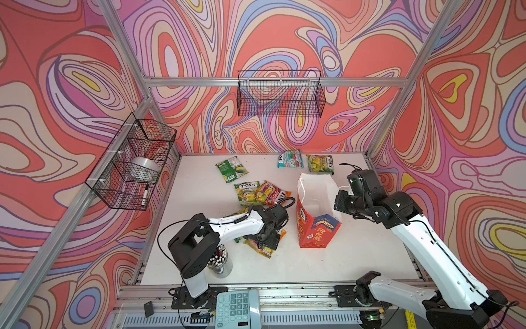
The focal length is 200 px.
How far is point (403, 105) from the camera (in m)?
0.986
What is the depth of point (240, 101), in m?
0.946
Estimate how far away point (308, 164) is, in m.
1.164
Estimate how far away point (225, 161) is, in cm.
115.2
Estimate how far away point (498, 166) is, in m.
0.575
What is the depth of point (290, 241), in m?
0.891
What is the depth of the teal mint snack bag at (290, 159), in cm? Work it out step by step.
Edge pixels: (277, 159), (303, 159)
Actual size: about 15.4 cm
Size in pixels = 303 - 277 = 26 px
Depth = focal length * actual size / size in pixels = 200 * 15.4 / 26 = 118.5 cm
